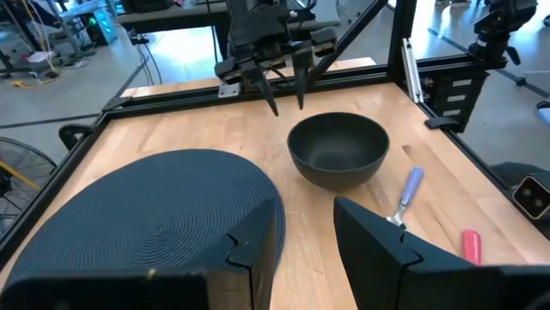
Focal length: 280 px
Q1. In the photo, does the bowl at [338, 151] lie right or left of the placemat at [147, 219]?
A1. Right

Q2. Vertically in the frame, which direction is the placemat at [147, 219] from the bowl at [338, 151]: down or up?
A2. Down

